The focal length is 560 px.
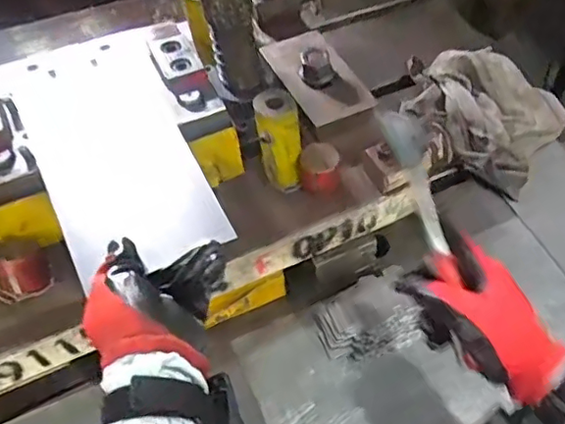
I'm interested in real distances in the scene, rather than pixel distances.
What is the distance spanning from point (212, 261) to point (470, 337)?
0.199 metres

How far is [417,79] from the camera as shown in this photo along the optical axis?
0.896 metres

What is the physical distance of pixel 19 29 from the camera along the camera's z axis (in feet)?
4.751

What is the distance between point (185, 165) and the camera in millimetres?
522

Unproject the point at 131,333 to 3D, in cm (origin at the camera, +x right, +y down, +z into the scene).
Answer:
(-9.5, 7.9, 37.2)

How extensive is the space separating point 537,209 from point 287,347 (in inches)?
14.95

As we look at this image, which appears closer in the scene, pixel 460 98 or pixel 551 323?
pixel 551 323

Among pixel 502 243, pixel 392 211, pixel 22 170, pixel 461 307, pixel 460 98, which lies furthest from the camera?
pixel 460 98

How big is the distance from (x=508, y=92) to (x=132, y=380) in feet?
2.228

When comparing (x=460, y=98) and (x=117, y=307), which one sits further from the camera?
(x=460, y=98)

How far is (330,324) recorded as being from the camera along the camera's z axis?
0.619 metres

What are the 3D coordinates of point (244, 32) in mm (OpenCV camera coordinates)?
(-33, -170, 581)

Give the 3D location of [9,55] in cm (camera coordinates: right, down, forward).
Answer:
(-59.9, -34.1, 142.9)

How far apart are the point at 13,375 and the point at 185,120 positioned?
0.280 m

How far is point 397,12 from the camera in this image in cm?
103.9

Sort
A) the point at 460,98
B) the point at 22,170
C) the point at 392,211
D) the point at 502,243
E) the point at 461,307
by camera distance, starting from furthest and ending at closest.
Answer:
the point at 460,98
the point at 502,243
the point at 392,211
the point at 22,170
the point at 461,307

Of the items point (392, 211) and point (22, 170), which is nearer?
point (22, 170)

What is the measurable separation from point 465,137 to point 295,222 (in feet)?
1.117

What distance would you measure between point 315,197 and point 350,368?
20.1cm

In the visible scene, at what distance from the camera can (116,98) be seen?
580mm

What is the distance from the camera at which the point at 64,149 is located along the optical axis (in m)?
0.548

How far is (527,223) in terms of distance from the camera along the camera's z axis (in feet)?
2.337

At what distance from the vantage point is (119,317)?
0.383 meters
